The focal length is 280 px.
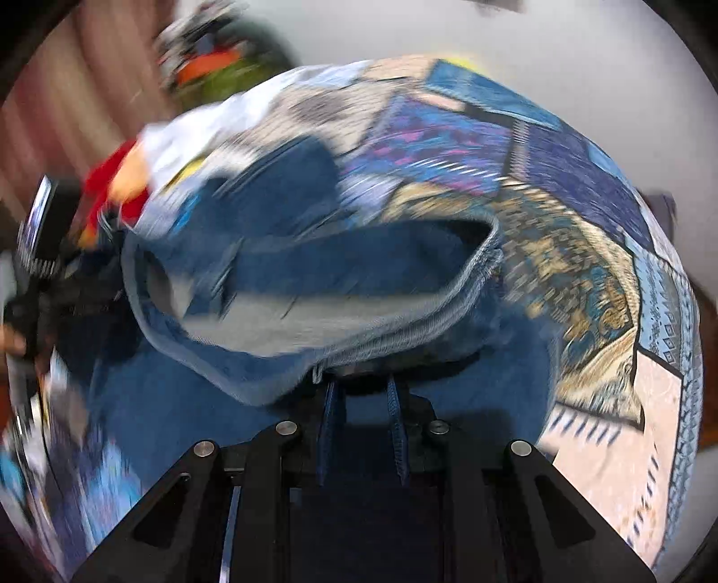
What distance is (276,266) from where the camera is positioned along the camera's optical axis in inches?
5.97

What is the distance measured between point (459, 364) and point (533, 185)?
19.8cm

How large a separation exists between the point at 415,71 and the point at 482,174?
13.85 inches

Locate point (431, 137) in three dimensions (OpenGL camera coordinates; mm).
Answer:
(99, 234, -333)

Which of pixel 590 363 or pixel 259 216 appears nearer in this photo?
pixel 590 363

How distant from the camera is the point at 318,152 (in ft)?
0.572

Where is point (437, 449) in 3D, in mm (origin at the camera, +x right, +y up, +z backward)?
(21, -42, -68)

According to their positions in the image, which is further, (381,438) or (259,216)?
(259,216)

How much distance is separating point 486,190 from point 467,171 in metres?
0.036

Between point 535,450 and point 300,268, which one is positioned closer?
point 535,450

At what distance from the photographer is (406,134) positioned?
0.341 meters

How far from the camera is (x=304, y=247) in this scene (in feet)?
0.500

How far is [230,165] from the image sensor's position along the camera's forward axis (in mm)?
337

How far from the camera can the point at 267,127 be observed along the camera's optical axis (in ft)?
1.239

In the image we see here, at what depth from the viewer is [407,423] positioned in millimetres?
79

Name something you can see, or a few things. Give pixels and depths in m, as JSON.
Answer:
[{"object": "bed", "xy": [597, 287], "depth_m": 0.152}, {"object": "bedspread", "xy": [584, 224], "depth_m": 0.183}]

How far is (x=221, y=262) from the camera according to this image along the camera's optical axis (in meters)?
0.161
